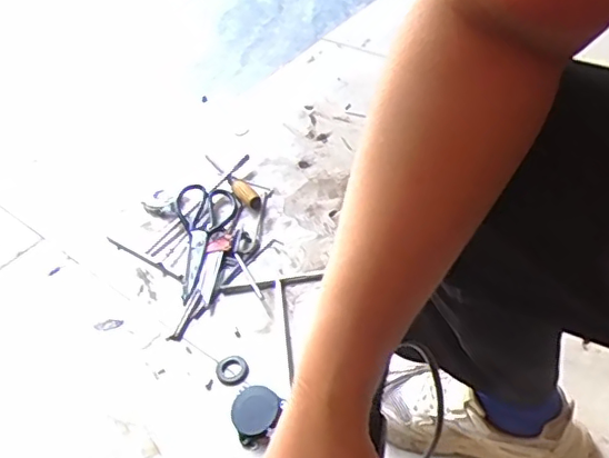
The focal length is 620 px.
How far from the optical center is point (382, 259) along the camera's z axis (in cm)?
29.7

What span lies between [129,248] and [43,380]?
25.3 centimetres

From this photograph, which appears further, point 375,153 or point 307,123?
point 307,123

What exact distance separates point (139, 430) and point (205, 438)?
86 millimetres

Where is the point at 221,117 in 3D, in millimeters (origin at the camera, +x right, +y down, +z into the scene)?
(-161, -217, 1207)

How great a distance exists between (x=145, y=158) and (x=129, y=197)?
0.095 meters

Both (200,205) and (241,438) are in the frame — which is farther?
(200,205)

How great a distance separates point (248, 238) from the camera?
1005mm

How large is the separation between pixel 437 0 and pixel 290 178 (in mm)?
817

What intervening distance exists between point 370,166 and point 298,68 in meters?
1.103

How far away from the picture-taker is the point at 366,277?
29.5 cm

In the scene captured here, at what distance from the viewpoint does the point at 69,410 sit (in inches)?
31.49

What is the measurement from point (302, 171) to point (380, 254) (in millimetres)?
834

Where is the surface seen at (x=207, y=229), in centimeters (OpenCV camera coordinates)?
(-15.9, 0.1, 101.8)

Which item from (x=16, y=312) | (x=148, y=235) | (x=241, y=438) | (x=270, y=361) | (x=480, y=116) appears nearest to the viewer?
(x=480, y=116)

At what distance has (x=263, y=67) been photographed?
141.3 centimetres

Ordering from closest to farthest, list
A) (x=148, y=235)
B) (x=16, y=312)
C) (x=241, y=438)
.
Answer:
(x=241, y=438) → (x=16, y=312) → (x=148, y=235)

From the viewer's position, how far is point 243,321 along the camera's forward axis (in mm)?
887

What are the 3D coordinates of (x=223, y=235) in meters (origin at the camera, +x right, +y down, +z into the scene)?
(-0.131, 0.010, 1.007)

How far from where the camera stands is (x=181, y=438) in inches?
30.38

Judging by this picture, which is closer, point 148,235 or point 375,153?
point 375,153

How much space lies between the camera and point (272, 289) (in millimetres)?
926

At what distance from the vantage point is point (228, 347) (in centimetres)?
85.8
